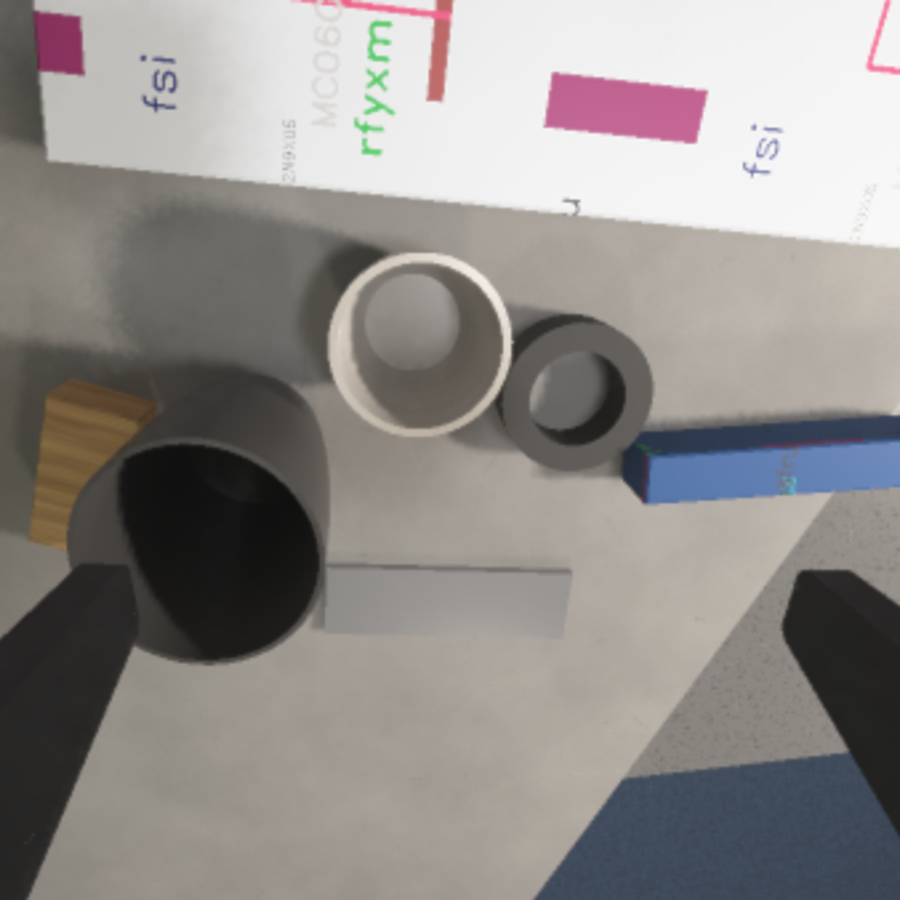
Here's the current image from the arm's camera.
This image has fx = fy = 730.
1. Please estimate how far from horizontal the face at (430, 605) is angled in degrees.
0
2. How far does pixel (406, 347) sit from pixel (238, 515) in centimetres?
8.3
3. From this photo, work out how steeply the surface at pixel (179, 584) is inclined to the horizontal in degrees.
88
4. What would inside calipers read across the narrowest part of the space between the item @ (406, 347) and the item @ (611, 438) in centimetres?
1.0
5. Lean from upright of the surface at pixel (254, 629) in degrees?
1
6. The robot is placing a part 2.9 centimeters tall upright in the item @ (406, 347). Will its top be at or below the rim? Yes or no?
yes
